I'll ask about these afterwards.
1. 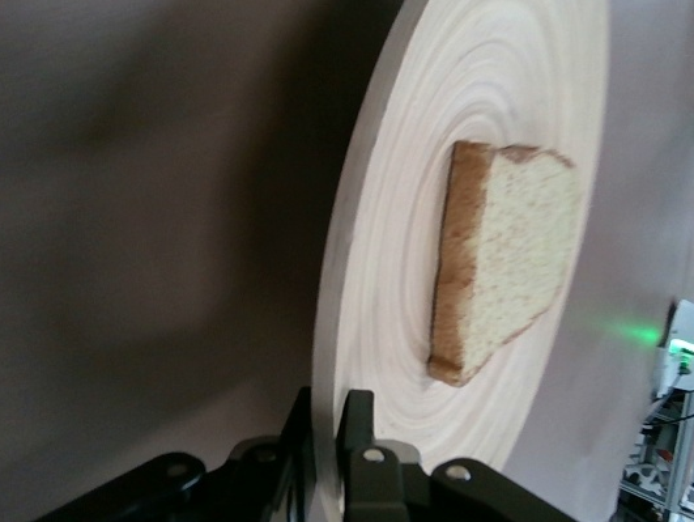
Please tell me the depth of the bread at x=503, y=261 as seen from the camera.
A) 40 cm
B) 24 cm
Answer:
B
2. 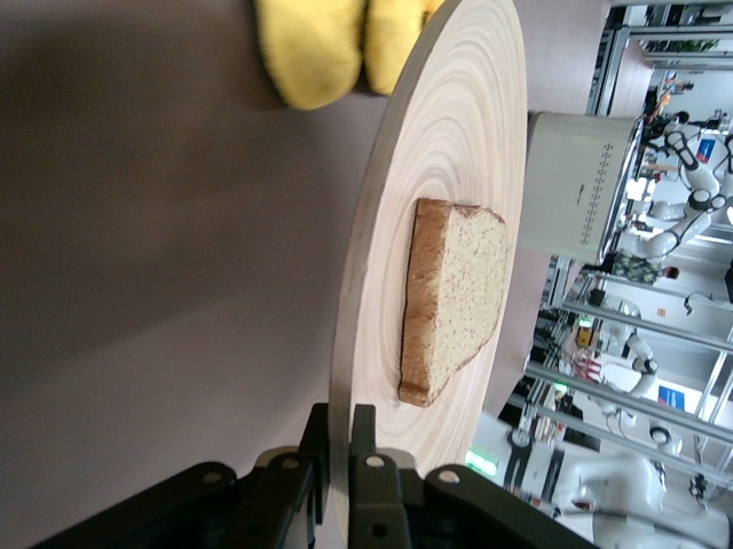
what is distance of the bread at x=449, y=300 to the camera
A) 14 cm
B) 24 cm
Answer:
B
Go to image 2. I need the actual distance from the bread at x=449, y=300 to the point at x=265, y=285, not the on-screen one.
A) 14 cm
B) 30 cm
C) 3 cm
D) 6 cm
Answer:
A
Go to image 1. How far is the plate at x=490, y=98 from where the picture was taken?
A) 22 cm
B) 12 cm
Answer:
A
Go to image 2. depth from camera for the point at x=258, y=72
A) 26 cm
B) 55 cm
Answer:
A
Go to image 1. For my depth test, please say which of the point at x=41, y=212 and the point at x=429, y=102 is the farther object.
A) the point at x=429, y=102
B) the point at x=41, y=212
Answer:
A
